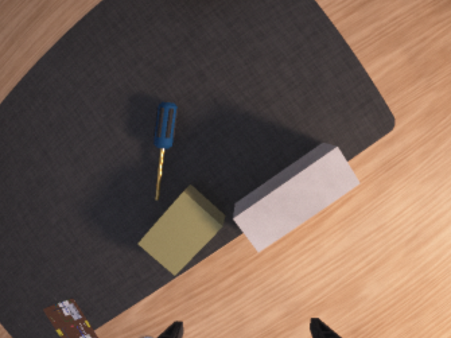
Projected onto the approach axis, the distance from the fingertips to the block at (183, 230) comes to 14.1 cm.
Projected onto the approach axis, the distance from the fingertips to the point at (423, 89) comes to 16.8 cm.
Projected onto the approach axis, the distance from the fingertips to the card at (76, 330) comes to 18.3 cm.
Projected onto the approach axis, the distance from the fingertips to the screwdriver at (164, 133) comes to 15.5 cm.
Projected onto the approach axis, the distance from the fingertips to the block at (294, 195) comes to 12.1 cm.
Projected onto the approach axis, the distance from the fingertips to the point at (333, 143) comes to 17.0 cm.
